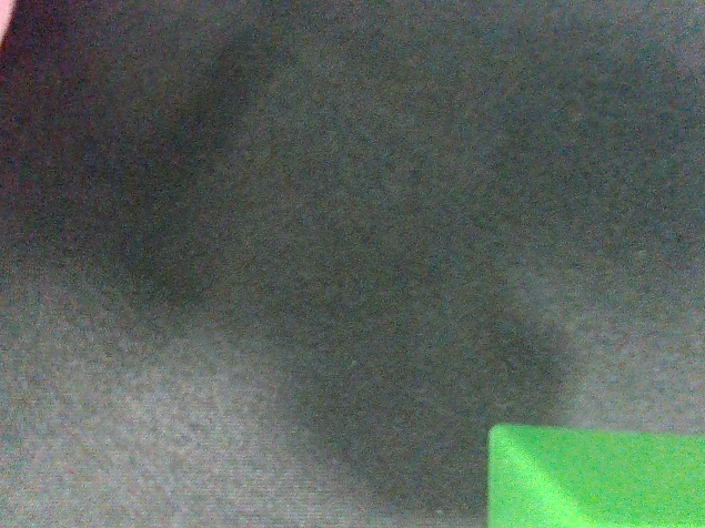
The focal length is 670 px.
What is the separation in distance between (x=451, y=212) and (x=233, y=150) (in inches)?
1.58

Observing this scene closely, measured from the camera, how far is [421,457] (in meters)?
0.119

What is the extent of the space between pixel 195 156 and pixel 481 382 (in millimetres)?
64

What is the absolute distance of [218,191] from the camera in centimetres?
12.0

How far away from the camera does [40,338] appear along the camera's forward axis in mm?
121

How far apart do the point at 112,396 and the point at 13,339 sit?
0.020 metres

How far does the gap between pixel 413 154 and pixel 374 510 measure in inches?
2.49

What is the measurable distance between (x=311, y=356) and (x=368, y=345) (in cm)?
1.0

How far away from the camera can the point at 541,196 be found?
118 millimetres

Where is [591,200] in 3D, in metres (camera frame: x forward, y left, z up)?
(0.118, -0.042, 0.011)

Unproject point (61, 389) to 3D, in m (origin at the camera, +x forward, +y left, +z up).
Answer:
(0.121, 0.052, -0.022)

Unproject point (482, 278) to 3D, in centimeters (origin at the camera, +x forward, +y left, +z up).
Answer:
(11.9, -2.3, -0.3)

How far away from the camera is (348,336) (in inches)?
4.70

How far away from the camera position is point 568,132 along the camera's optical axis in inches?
4.65

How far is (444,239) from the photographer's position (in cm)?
11.9

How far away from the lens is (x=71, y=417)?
0.397 ft

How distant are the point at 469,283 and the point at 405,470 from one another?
0.115 feet

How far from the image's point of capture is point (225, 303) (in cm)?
12.0
